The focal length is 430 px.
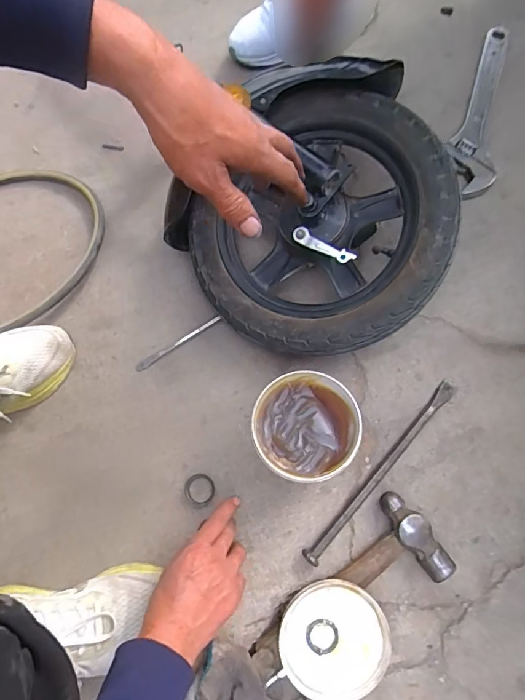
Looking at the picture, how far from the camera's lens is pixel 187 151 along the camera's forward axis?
286 mm

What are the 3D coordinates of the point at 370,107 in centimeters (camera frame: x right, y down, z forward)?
(14.0, -31.4, 55.7)

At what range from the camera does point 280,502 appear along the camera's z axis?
0.56m

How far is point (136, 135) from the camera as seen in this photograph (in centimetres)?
74.4

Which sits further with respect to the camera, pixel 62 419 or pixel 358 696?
pixel 62 419

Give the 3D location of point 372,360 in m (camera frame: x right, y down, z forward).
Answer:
(0.158, 0.015, 0.615)

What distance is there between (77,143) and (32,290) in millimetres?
283

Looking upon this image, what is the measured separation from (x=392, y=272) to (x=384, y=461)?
0.799ft

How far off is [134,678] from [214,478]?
237 mm

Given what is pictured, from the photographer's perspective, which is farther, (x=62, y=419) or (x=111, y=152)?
(x=111, y=152)

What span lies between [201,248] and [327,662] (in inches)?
20.95

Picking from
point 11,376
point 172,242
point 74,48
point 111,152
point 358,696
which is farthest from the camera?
point 111,152

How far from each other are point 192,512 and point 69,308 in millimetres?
351

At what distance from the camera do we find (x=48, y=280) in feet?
2.17

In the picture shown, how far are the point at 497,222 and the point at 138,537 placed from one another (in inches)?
27.29

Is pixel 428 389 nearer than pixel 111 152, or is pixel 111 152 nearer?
pixel 428 389

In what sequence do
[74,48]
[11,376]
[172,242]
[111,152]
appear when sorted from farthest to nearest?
1. [111,152]
2. [172,242]
3. [11,376]
4. [74,48]

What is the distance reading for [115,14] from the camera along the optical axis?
0.792 feet

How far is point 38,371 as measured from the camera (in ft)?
1.89

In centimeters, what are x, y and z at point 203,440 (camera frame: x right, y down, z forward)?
(-8.2, 12.5, 59.1)

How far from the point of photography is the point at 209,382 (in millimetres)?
615

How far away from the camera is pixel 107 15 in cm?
23.9

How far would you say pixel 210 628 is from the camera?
1.416 feet
